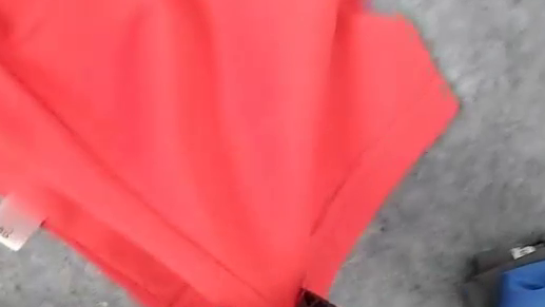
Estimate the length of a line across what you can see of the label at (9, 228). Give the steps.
Actual span ≈ 1.7 cm
Edge pixels: (1, 243), (23, 206)
Span in the image = √((23 − 1)² + (243 − 206)²) = 43 px
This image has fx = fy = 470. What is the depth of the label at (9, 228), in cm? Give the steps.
Distance from the camera = focal length × actual span / span in the image = 470 × 1.7 / 43 = 18.6 cm
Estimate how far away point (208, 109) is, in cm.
16.5
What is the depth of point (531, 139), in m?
0.220
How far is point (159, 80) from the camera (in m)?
0.163
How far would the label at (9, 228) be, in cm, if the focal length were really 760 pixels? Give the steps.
Distance from the camera = focal length × actual span / span in the image = 760 × 1.7 / 43 = 30.0 cm
